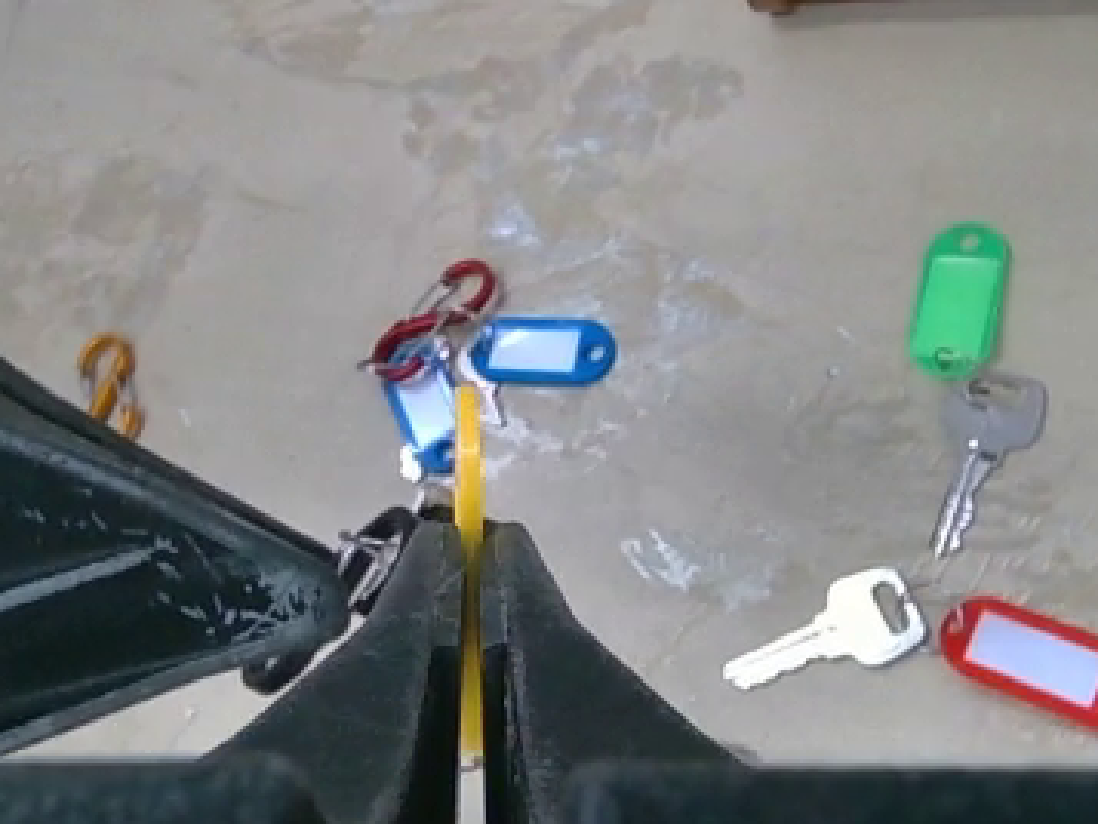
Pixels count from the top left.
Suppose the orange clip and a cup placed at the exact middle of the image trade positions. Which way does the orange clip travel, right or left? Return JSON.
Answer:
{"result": "right"}
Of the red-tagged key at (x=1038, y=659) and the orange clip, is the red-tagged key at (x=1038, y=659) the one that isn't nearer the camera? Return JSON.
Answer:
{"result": "no"}
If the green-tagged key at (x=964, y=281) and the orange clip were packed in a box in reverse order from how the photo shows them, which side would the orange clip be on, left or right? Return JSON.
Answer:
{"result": "right"}
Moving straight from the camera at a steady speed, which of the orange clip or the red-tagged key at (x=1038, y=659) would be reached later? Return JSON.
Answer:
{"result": "the orange clip"}
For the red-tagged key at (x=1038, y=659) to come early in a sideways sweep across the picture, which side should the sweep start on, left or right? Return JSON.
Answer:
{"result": "right"}
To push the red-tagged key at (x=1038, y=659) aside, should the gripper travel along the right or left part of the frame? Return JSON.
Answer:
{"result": "right"}
